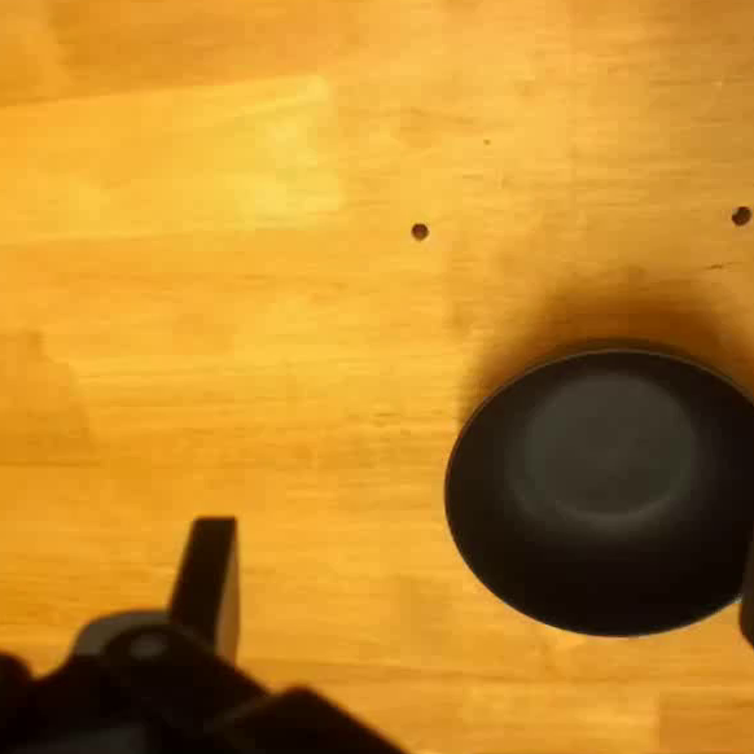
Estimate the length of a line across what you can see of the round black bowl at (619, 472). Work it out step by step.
True size ≈ 16.3 cm
Opposite edges: (533, 618), (694, 363)
Apparent size = √((694 - 533)² + (618 - 363)²) = 302 px
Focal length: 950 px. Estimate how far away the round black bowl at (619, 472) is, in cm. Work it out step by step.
Depth = focal length × true size / apparent size = 950 × 16.3 / 302 = 51.3 cm
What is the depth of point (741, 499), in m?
0.516
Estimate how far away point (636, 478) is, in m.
0.551
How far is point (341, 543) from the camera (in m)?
0.629
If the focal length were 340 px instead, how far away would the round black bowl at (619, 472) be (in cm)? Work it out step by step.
Depth = focal length × true size / apparent size = 340 × 16.3 / 302 = 18.4 cm
